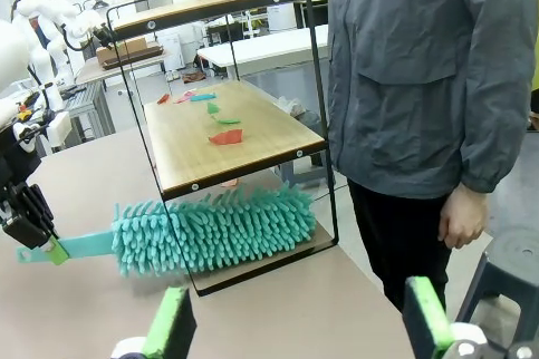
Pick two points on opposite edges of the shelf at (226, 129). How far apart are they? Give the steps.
True size ≈ 20.1 cm
Opposite edges: (153, 153), (285, 111)
Size in pixels = √((285 - 153)² + (153 - 111)²) = 139 px
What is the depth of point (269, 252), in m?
0.55
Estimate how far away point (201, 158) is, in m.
0.48
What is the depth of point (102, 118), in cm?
257.0
